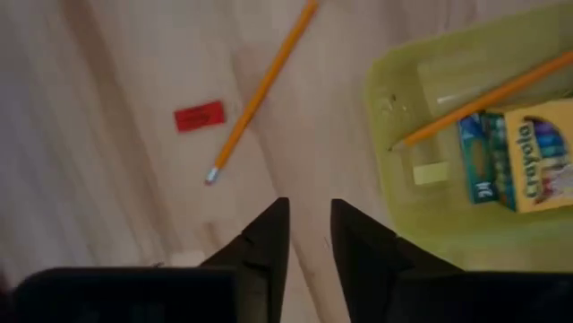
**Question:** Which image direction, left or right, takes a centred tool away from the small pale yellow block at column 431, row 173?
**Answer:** Left.

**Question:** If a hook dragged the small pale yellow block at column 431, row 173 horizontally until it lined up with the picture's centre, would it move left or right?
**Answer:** Left.

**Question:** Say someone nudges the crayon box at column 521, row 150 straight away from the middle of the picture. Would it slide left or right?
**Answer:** Right.

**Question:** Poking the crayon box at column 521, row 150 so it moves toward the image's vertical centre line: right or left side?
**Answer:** Right.

